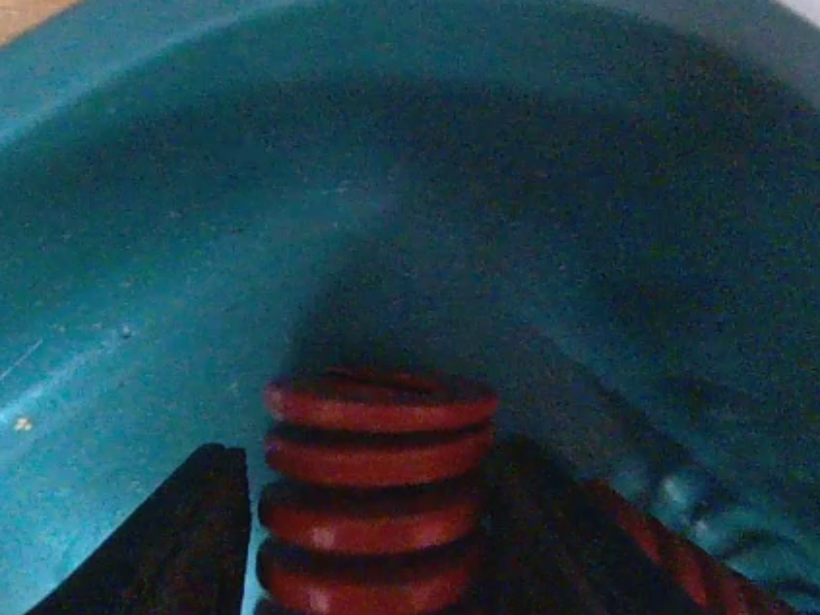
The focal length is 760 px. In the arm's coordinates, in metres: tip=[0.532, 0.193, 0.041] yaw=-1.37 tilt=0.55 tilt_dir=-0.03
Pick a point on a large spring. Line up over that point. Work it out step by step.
Large spring: at (377, 517)
Spot straight below the gripper: (372, 477)
Error right in the image ~ -0.002 m
Error up in the image ~ 0.000 m
Image right, in the arm's axes = (cos(yaw), sin(yaw)) = (cos(-1.37), sin(-1.37)) = (0.199, -0.980)
Image up, in the arm's axes = (-sin(yaw), cos(yaw)) = (0.980, 0.199)
Move = error right * image right + error up * image up = -0.002 * (0.199, -0.980) + 0.000 * (0.980, 0.199) = (0.000, 0.002) m
Goal = tip + move = (0.532, 0.193) + (0.000, 0.002) = (0.532, 0.195) m
Length of the move = sqrt(0.000**2 + 0.002**2) = 0.002 m
Lined up already (within 0.02 m)? 0.002 < 0.02, so yes
